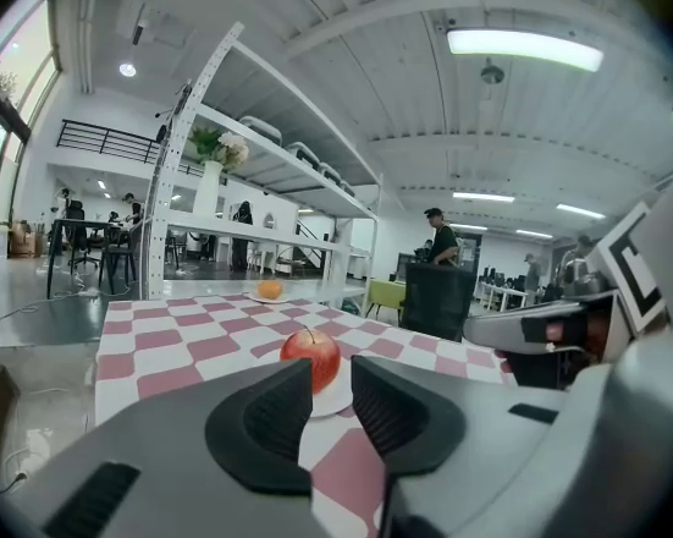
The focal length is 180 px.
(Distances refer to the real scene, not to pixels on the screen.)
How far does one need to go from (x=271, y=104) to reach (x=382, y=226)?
4.79 meters

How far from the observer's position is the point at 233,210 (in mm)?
4689

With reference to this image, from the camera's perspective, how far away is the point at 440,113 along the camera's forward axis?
1.75 m

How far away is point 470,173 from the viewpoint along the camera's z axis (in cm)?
293.5

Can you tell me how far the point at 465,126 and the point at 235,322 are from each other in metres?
3.22

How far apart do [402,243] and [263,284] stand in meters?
5.19

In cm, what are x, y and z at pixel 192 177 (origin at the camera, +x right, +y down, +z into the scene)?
(-396.0, -254.1, 400.6)

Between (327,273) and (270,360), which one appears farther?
(327,273)

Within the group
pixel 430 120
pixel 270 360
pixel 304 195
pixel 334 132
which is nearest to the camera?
pixel 270 360

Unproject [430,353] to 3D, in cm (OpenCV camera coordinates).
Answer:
(20.5, 18.4, 35.6)

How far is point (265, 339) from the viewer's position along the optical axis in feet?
1.12

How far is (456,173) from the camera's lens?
310.6 centimetres

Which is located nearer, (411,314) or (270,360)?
(270,360)

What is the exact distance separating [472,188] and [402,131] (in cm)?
249.0

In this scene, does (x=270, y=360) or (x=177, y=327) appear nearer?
(x=270, y=360)

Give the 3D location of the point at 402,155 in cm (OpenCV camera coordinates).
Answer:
(121.3, -207.6, 298.8)

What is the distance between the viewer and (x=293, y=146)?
106.3 cm

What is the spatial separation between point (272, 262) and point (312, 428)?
409.5 cm

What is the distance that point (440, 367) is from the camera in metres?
0.30

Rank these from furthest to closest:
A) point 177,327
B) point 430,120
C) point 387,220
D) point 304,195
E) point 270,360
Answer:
point 387,220, point 430,120, point 304,195, point 177,327, point 270,360

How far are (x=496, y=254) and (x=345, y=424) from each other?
7053 millimetres

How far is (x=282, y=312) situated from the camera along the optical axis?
1.674 ft

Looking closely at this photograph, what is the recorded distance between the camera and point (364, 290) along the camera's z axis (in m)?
2.13
